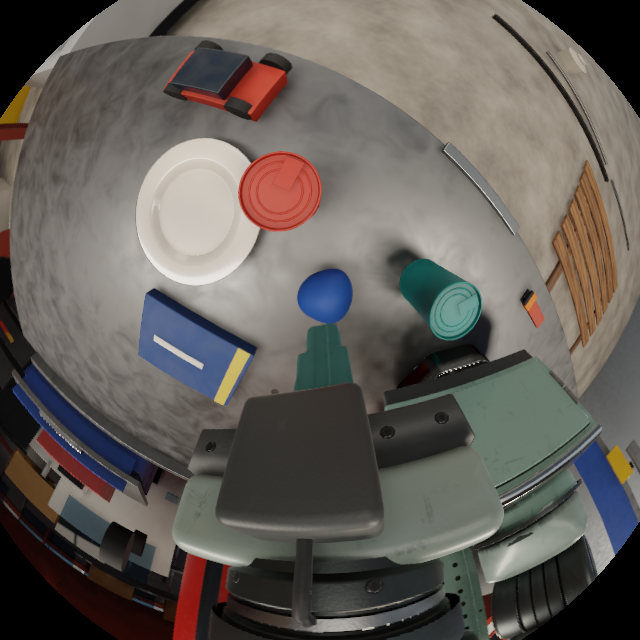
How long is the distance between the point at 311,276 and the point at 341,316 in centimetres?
5.3

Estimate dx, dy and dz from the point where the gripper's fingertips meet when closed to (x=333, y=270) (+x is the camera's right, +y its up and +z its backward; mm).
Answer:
(10, 66, -74)

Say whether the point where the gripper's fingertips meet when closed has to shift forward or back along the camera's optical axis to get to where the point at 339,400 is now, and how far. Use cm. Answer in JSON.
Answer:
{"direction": "back", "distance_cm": 10.8}

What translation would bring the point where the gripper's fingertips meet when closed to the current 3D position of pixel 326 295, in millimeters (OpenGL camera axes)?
(2, 39, -60)

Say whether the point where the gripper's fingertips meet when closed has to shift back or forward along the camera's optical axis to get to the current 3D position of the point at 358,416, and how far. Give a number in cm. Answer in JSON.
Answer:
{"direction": "back", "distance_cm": 11.3}

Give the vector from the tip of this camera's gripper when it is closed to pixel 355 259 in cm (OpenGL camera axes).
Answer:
(3.7, 8.5, -9.8)

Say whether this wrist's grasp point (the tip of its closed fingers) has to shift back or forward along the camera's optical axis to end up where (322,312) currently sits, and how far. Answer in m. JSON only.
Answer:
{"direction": "forward", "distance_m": 0.067}

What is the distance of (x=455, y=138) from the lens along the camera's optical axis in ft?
2.495

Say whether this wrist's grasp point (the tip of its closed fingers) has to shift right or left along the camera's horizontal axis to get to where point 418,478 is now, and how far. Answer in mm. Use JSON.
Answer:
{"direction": "right", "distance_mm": 21}

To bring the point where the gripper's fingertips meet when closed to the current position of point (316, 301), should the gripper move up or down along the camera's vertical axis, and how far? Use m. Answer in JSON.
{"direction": "up", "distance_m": 0.033}

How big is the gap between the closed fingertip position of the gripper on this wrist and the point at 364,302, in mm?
139

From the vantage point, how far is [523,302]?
0.266 metres

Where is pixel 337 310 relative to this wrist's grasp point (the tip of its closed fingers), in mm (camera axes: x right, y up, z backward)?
(13, 24, -68)

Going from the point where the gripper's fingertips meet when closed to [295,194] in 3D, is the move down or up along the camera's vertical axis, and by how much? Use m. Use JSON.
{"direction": "up", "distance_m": 0.106}

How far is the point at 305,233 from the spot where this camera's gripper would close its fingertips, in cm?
14.1

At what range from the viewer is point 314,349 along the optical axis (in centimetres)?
12.6

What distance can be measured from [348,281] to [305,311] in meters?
0.054

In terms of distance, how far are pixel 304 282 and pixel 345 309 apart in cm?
5.2

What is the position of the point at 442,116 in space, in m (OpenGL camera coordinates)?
(0.625, 1.039, -0.707)

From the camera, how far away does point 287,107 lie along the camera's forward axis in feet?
0.560
